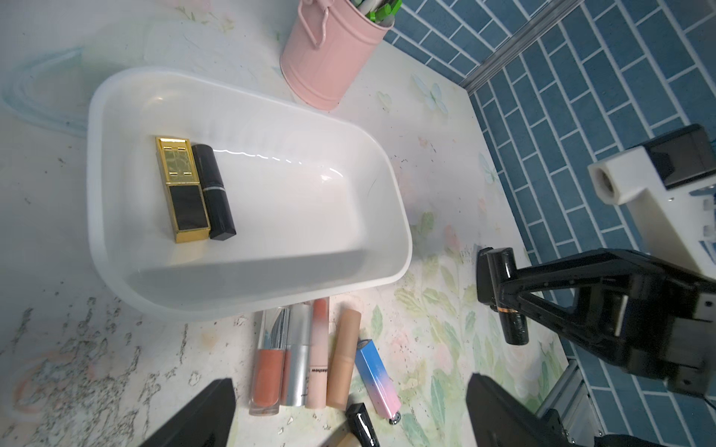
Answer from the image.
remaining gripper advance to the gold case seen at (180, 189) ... 0.124 meters
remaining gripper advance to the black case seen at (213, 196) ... 0.134 meters
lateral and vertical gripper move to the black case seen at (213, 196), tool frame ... Left 0.110 meters, up 0.025 meters
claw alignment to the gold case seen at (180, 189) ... Left 0.129 meters, up 0.034 meters
